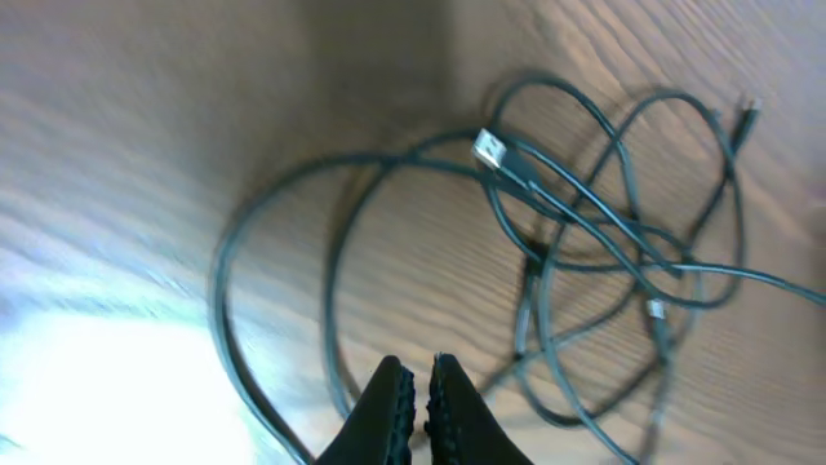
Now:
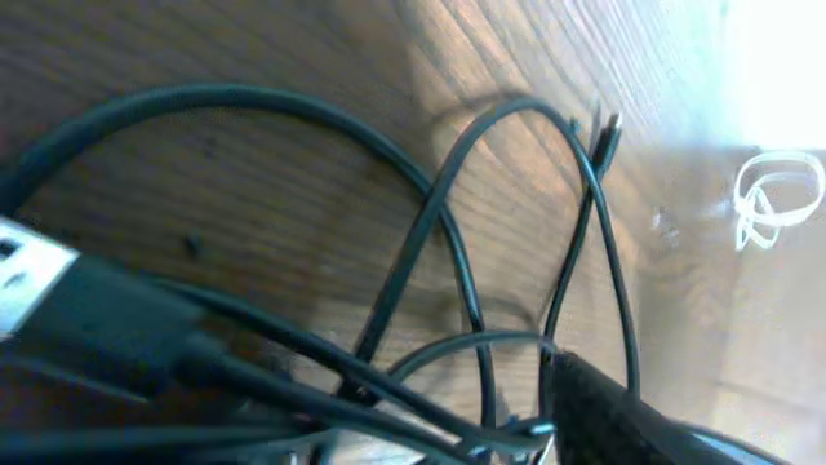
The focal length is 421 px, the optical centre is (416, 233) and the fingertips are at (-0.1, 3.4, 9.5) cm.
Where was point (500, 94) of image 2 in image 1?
[652, 90]
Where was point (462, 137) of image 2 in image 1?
[628, 114]
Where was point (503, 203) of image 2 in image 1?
[658, 159]
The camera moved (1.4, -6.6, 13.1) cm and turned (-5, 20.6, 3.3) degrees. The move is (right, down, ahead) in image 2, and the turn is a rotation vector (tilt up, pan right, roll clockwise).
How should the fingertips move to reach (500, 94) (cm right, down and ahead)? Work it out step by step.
Same point in image 1: (652, 90)
Lens distortion: small, but the point shifts too little to triangulate reliably
Depth ≈ 14.7 cm
Right of the camera = (x - centre x) × depth / focal length = (500 - 416) × 14.7 / 421 = 2.9 cm
Down from the camera = (y - centre y) × depth / focal length = (94 - 233) × 14.7 / 421 = -4.9 cm
Offset = (right, down, depth) - fingertips = (2.9, -4.9, 14.7) - (-0.1, 3.4, 9.5) = (3.0, -8.3, 5.2) cm
Between the fingers? no
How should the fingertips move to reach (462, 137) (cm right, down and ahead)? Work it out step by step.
Same point in image 1: (628, 114)
Lens distortion: small
With the camera's turn undone = (628, 114) rotated by (5, -20.6, -3.3) degrees = (457, 80)
Shift in y = 80 - 137 = -57 px
Pixels from centre = 80 - 233 = -153 px
Depth = (focal length × move down - pixels from centre × move ahead) / shift = (421 × (-6.6) - (-153) × 13.1) / (-57) = (-2778.6 - (-2004.3)) / (-57) = -774.3 / (-57) = 13.6 cm
Right of the camera = (x - centre x) × depth / focal length = (462 - 416) × 13.6 / 421 = 1.5 cm
Down from the camera = (y - centre y) × depth / focal length = (137 - 233) × 13.6 / 421 = -3.1 cm
Offset = (right, down, depth) - fingertips = (1.5, -3.1, 13.6) - (-0.1, 3.4, 9.5) = (1.6, -6.5, 4.1) cm
Between the fingers? no
